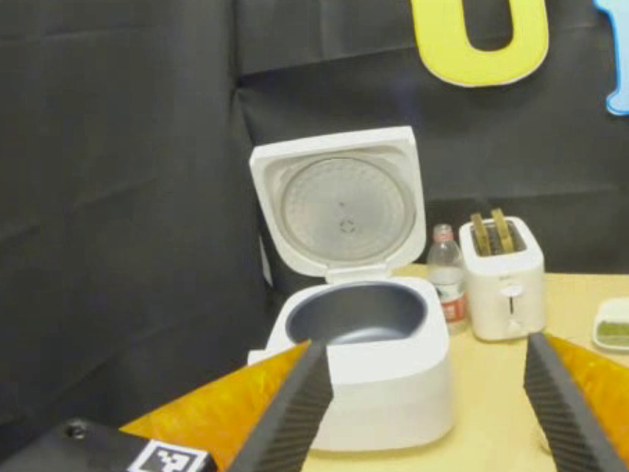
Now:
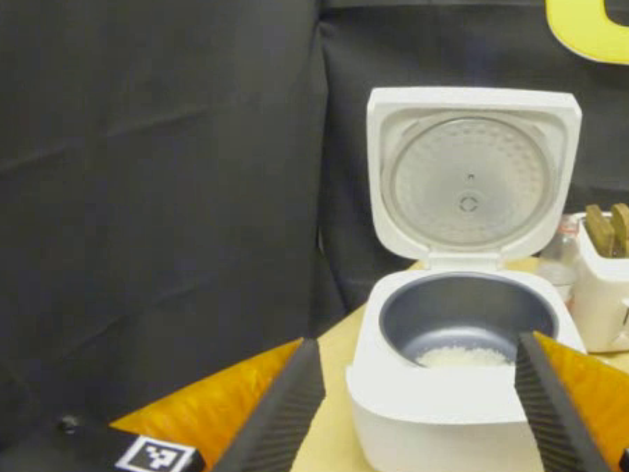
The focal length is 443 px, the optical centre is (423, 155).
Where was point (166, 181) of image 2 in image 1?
[127, 238]
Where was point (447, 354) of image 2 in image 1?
[355, 347]
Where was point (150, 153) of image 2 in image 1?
[111, 217]
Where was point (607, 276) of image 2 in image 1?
[484, 271]
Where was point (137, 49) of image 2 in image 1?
[85, 132]
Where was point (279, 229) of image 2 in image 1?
[231, 269]
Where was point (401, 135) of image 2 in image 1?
[280, 181]
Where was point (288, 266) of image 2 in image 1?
[246, 301]
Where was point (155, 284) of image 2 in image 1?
[133, 326]
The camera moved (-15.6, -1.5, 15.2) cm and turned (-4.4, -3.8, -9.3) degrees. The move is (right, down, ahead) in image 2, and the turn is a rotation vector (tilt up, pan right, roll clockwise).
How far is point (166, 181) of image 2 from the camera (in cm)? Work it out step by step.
Same point in image 1: (127, 238)
Lens distortion: too large to triangulate
Depth ≈ 79.5 cm
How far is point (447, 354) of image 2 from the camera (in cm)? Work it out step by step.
Same point in image 1: (355, 347)
Lens distortion: too large to triangulate
Depth ≈ 58.0 cm
